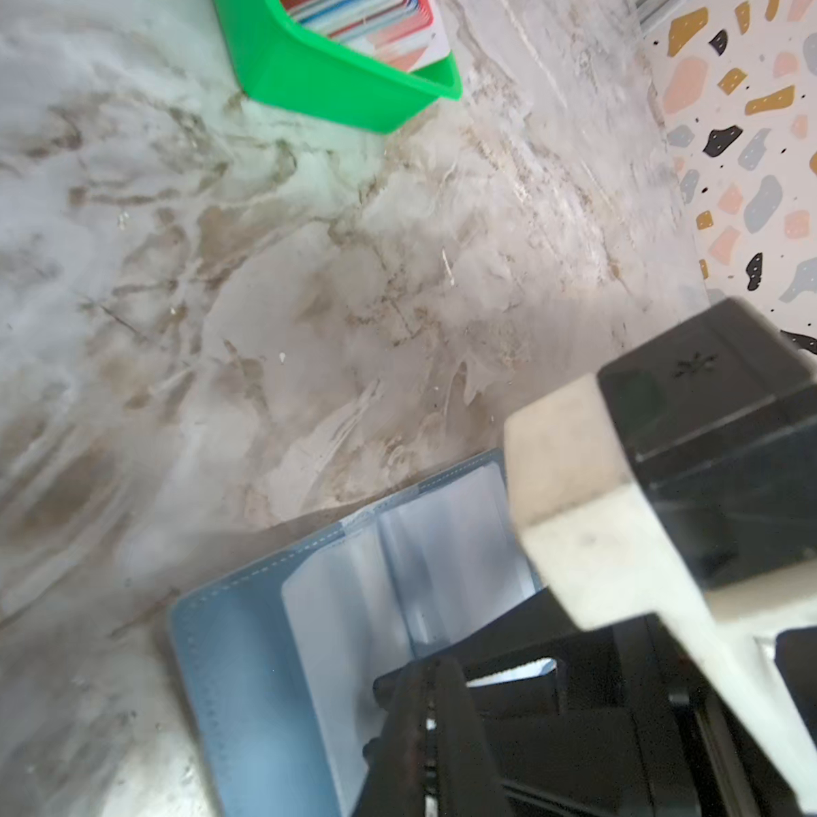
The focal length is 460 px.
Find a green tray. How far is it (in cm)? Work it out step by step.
Location: (295, 69)
Edges: (224, 36), (431, 102)
Span in the image = √((431 - 224)² + (102 - 36)²) = 217 px
Actual span ≈ 8.2 cm
Depth = focal length × actual span / span in the image = 460 × 8.2 / 217 = 17.4 cm
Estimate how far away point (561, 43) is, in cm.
40.0
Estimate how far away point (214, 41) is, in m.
0.171
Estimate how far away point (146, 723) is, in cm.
11.9
